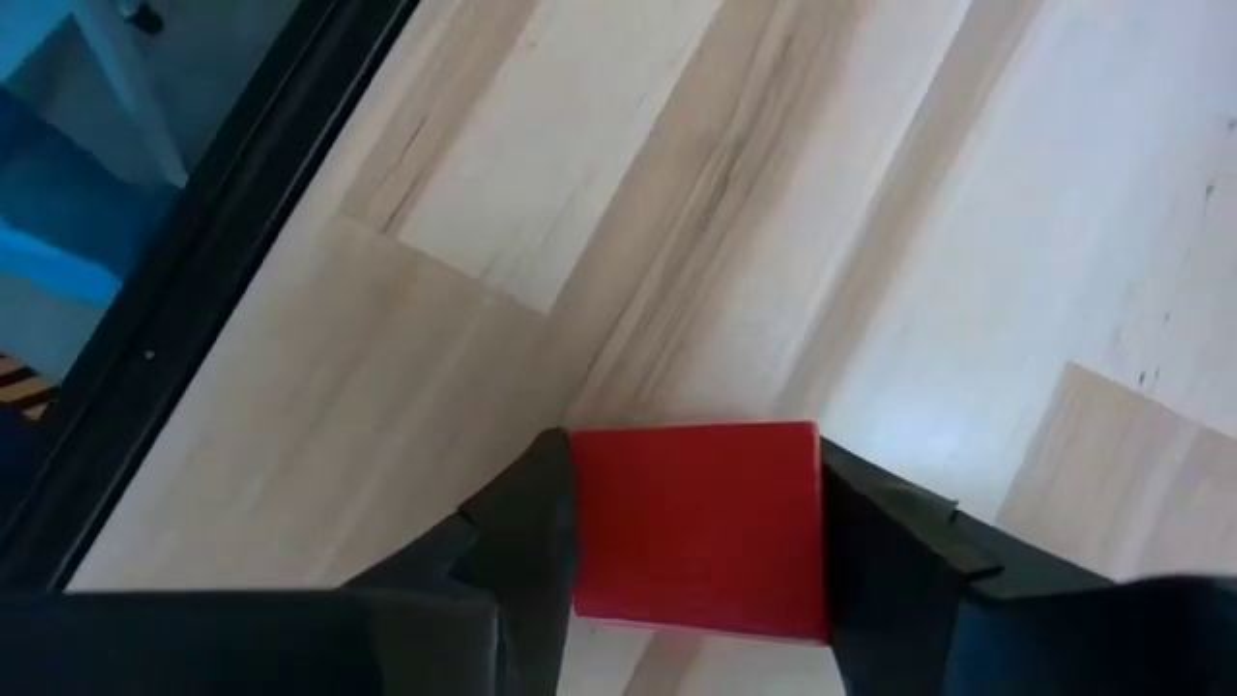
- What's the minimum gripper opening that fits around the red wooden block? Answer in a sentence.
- The red wooden block has a width of 3.5 cm.
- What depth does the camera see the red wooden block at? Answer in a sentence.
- The distance between the lens and the red wooden block is 9.0 cm.
